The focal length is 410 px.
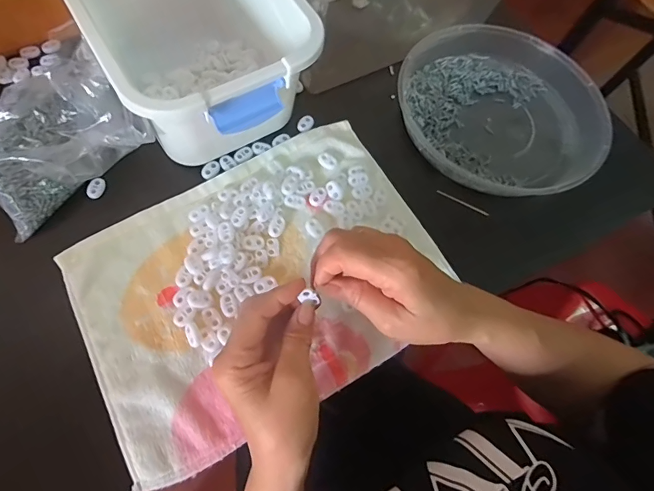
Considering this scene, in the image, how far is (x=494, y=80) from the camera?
52.7 cm

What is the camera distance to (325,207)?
1.389 feet

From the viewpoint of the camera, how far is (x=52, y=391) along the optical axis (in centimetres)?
45.6

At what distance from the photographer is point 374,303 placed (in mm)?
299

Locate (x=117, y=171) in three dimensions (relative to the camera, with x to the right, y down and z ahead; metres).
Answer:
(-0.244, -0.086, 0.451)

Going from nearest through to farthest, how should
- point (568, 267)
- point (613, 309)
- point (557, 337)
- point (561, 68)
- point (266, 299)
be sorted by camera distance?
1. point (266, 299)
2. point (557, 337)
3. point (561, 68)
4. point (613, 309)
5. point (568, 267)

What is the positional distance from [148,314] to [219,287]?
0.069 metres

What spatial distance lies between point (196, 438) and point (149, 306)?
120 millimetres

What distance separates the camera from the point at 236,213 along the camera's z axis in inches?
15.66

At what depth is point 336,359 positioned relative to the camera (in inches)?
14.73

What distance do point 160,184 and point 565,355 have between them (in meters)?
0.449

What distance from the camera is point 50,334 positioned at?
48.1cm

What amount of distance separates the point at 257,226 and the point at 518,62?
40.7 centimetres

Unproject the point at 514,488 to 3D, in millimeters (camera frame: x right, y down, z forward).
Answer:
(115, 150, 277)

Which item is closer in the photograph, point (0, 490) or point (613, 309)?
point (0, 490)

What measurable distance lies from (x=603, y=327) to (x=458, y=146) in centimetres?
48.2

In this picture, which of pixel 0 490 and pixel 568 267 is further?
pixel 568 267

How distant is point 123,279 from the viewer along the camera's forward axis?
0.370m

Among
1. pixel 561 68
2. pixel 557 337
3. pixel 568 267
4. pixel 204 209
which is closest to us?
pixel 557 337

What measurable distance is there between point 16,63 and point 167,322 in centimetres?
37.0

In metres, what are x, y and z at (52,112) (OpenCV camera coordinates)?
(-0.273, -0.133, 0.375)

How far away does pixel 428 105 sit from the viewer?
1.619ft

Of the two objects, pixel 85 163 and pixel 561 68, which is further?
pixel 561 68
